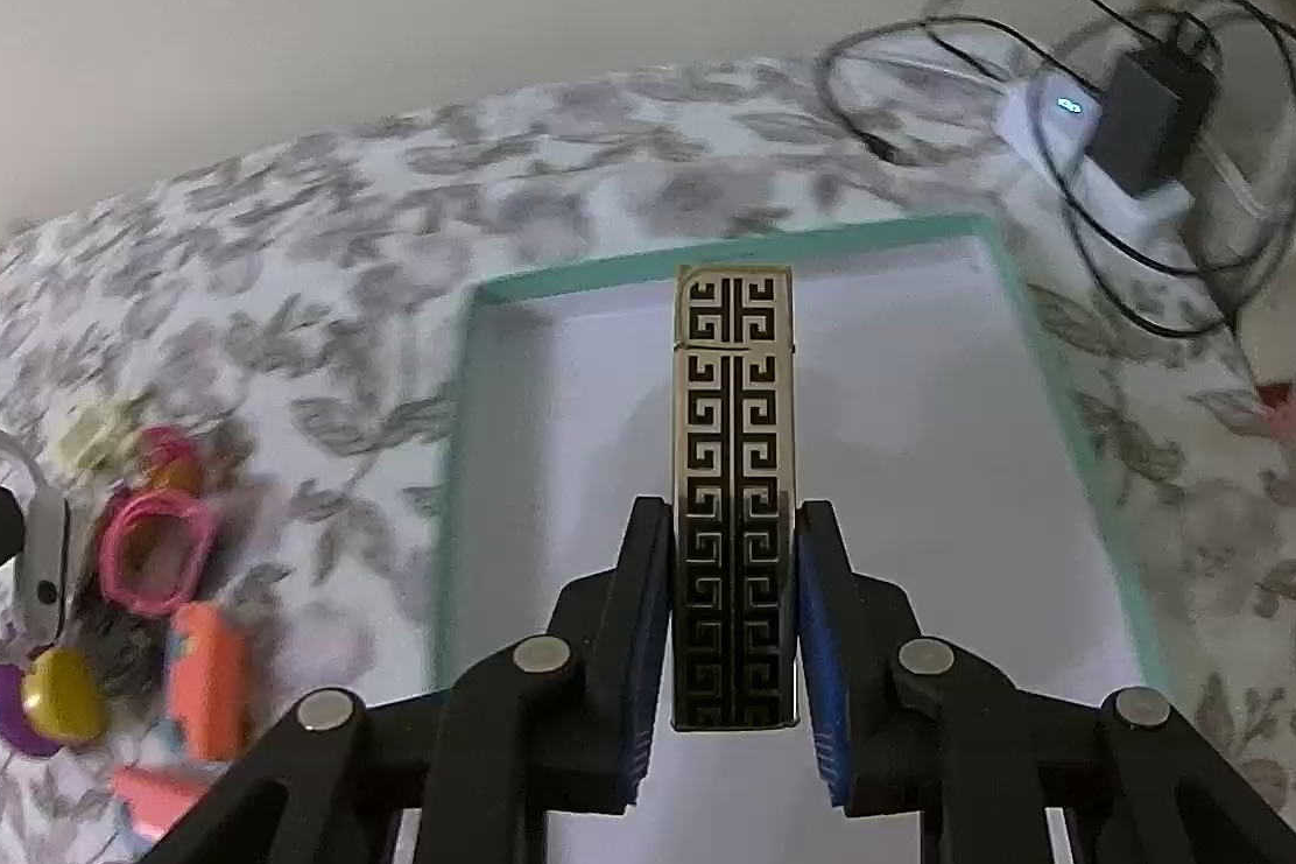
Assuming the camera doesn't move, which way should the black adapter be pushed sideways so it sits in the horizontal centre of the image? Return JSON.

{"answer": "left"}

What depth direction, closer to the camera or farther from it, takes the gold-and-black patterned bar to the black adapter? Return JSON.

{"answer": "farther"}

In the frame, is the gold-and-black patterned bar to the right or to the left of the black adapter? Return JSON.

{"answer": "left"}

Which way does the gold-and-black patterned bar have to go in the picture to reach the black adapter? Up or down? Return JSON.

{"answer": "up"}

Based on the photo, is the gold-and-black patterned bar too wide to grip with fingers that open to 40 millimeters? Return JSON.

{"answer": false}

